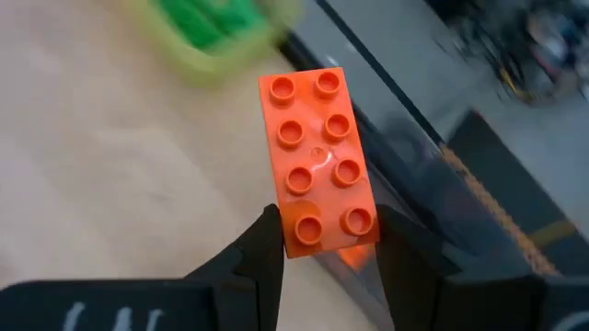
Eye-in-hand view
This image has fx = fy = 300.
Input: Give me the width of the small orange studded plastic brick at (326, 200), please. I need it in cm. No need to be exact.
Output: 3
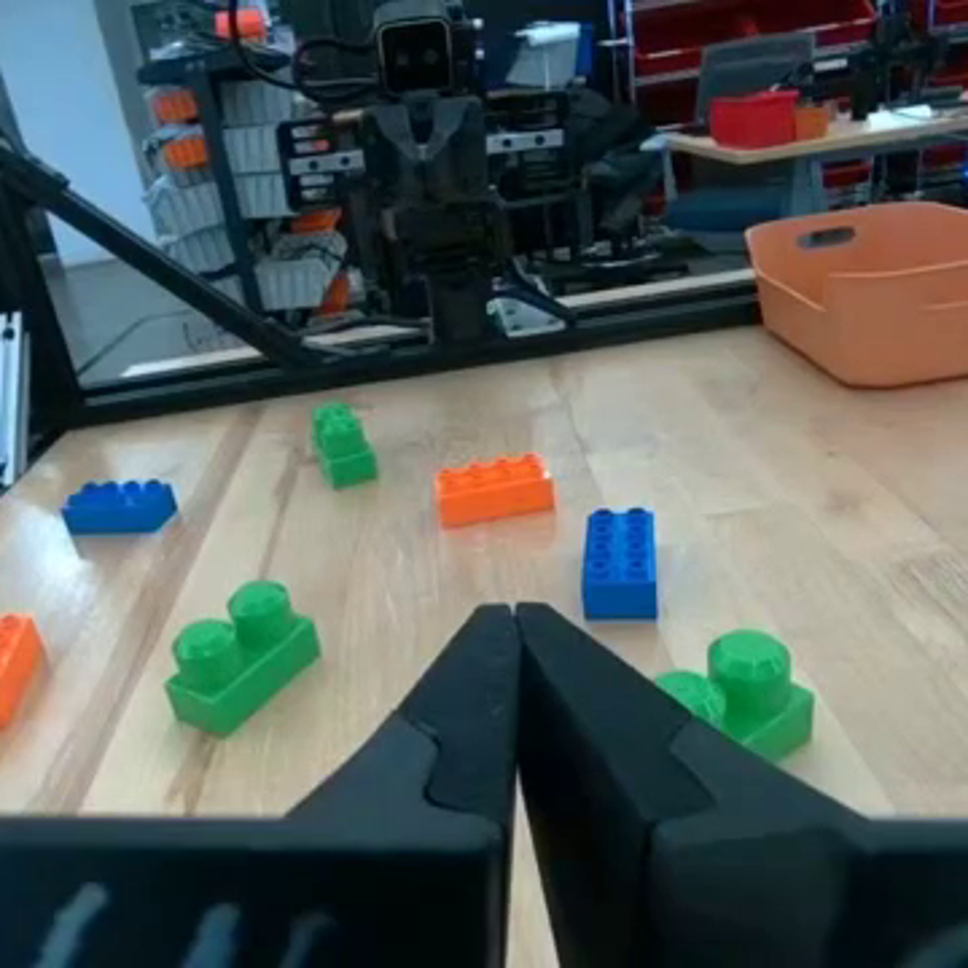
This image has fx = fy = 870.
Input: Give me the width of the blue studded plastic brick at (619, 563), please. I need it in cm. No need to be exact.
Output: 3
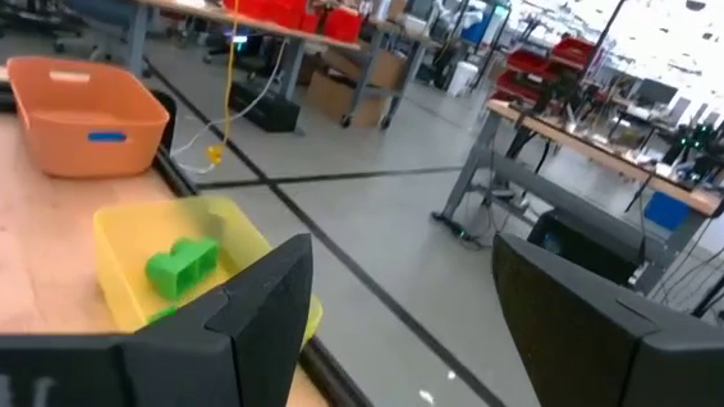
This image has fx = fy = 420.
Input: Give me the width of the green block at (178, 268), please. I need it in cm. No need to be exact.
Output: 4
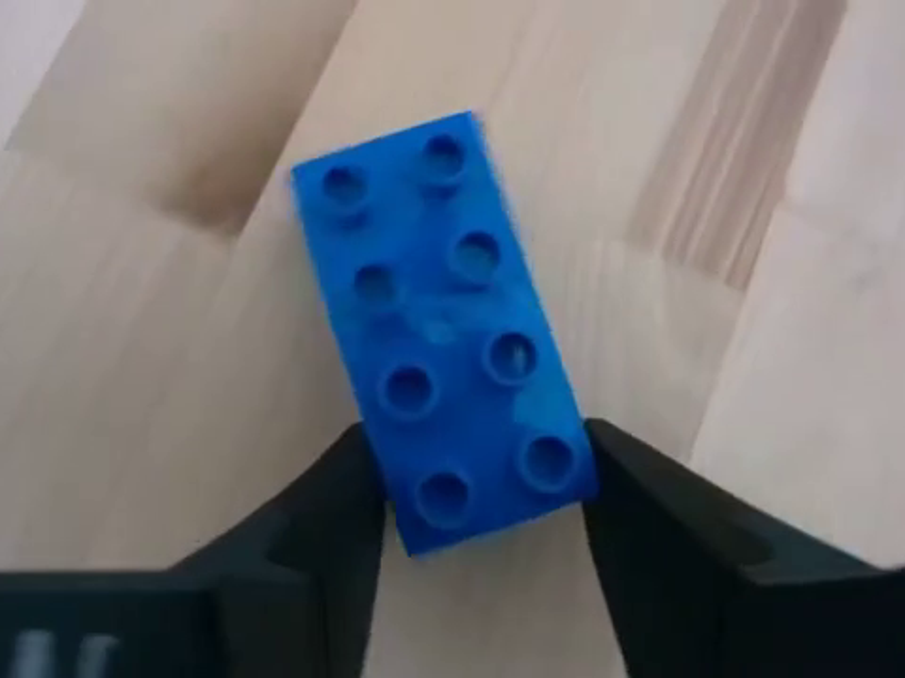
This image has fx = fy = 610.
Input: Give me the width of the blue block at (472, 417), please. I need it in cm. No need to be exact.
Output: 3
